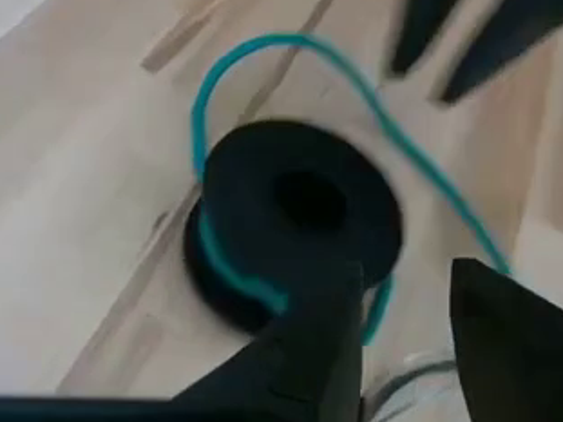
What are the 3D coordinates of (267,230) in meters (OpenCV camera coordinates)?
(-0.004, 0.006, 0.175)

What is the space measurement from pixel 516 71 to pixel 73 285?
248mm

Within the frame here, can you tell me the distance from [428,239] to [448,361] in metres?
0.049

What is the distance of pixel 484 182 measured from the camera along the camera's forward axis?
26.4cm

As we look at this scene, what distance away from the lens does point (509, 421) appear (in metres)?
0.072

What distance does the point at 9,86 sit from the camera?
0.694 ft

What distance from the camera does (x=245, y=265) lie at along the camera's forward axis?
16.7 centimetres

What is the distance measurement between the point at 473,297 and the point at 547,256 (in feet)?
0.642

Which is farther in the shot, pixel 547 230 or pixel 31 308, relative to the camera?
pixel 547 230

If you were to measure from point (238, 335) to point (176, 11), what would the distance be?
140 mm

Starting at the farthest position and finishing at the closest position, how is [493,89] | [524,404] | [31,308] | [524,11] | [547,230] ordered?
[493,89]
[547,230]
[31,308]
[524,11]
[524,404]

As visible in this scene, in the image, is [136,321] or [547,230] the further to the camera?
[547,230]

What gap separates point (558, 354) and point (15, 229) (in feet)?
0.559

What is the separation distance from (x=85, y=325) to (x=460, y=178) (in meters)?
0.167

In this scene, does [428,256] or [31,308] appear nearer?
[31,308]

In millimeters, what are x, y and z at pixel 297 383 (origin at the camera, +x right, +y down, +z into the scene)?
(2, 18, 62)

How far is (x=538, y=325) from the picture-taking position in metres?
0.073

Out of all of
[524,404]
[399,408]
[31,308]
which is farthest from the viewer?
[399,408]

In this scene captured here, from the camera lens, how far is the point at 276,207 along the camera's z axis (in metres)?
0.181

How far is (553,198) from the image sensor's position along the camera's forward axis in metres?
0.274

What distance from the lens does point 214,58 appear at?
24.6 centimetres

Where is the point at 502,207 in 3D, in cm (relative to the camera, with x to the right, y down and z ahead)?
(10.1, -0.2, 26.0)

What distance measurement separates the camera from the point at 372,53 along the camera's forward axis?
0.278 metres
